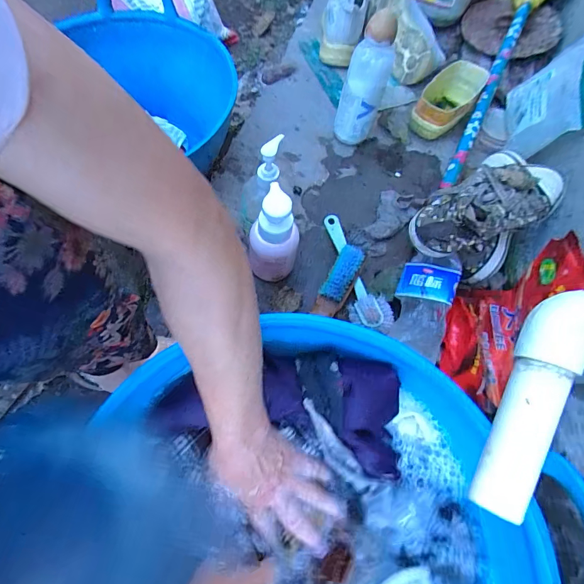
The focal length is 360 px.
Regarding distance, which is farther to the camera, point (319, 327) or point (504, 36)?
point (504, 36)

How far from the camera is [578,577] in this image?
31.6 cm

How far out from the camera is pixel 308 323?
347 mm

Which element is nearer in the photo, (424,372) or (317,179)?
(424,372)

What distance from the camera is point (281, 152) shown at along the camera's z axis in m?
0.659

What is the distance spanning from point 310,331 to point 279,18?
3.062 ft

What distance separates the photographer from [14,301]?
151 mm

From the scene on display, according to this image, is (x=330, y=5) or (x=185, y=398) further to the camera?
(x=330, y=5)

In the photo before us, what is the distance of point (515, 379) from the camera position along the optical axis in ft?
0.665

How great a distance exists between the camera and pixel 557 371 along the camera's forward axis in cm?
19.5

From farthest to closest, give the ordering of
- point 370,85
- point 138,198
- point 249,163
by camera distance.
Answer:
1. point 249,163
2. point 370,85
3. point 138,198

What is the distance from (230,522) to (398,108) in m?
0.762

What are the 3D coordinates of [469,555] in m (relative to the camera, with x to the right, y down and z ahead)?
(0.156, 0.236, 0.327)

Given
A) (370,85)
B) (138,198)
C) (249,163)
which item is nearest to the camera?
(138,198)

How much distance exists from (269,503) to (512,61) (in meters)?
0.927

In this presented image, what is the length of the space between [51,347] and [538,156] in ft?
2.383

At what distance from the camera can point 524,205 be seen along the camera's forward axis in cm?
52.8

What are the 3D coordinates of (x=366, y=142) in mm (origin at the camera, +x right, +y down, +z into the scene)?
(132, -274, 693)

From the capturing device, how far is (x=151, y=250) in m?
0.200

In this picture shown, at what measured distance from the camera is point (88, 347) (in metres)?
0.260

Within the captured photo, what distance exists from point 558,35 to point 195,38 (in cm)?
70.7

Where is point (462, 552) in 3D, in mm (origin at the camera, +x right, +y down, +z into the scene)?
(150, 234, 327)

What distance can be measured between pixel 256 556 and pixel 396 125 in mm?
739
